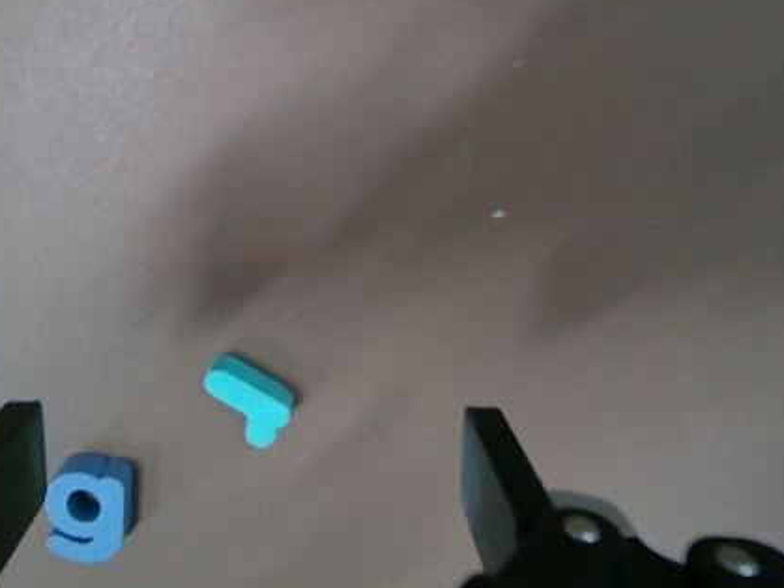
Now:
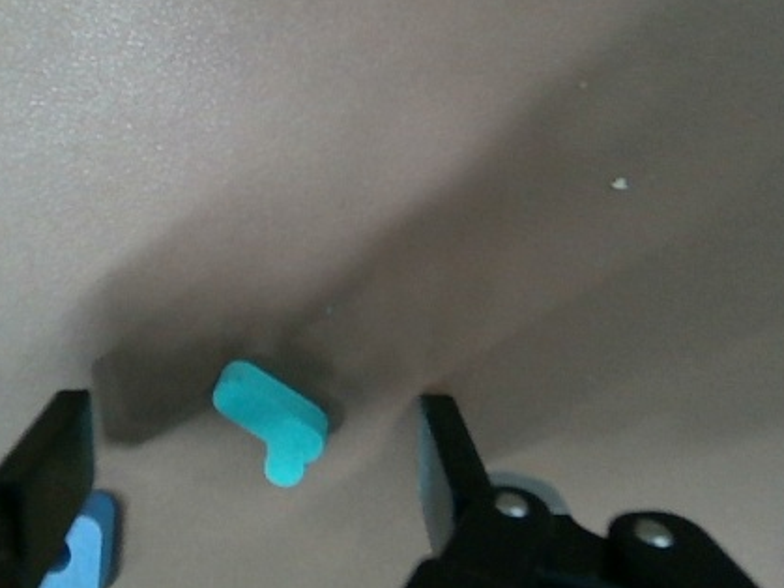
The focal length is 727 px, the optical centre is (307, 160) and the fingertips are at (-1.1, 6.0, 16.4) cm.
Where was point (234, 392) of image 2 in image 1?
[220, 379]
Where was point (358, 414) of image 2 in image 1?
[318, 389]
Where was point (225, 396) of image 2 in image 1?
[213, 382]
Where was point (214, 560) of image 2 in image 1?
[211, 507]
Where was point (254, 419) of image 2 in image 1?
[236, 398]
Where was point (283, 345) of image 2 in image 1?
[258, 339]
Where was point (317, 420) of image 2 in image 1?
[285, 397]
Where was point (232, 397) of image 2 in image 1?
[219, 383]
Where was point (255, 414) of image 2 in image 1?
[237, 395]
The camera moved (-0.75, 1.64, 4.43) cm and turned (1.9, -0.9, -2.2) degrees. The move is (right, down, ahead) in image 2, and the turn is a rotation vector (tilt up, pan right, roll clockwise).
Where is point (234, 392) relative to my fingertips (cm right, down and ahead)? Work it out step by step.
Same point in image 1: (220, 379)
Lens distortion: small, but the shift is too small to rely on once the turn is undone
Estimated depth ≈ 14.5 cm
Right of the camera = (x - centre x) · depth / focal length = (234 - 307) · 14.5 / 727 = -1.5 cm
Down from the camera = (y - centre y) · depth / focal length = (392 - 160) · 14.5 / 727 = 4.6 cm
Offset = (right, down, depth) - fingertips = (-1.5, 4.6, 14.5) - (-1.1, 6.0, 16.4) = (-0.4, -1.4, -1.9) cm
Between the fingers? maybe
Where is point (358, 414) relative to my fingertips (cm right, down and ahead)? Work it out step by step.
Same point in image 1: (318, 389)
Lens distortion: small
Without the rotation = (318, 389) rotated by (-1.9, 0.9, 2.2) degrees = (320, 416)
Shift in x = 320 - 358 = -38 px
Pixels from centre = 320 - 307 = 13 px
Depth = (focal length · move right - pixels from centre · move ahead) / shift = (727 · (-0.75) - 13 · 4.43) / (-38) = (-545.25 - 57.59) / (-38) = -602.84 / (-38) = 15.9 cm
Right of the camera = (x - centre x) · depth / focal length = (358 - 307) · 15.9 / 727 = 1.1 cm
Down from the camera = (y - centre y) · depth / focal length = (414 - 160) · 15.9 / 727 = 5.6 cm
Offset = (right, down, depth) - fingertips = (1.1, 5.6, 15.9) - (-1.1, 6.0, 16.4) = (2.2, -0.4, -0.5) cm
Between the fingers? maybe
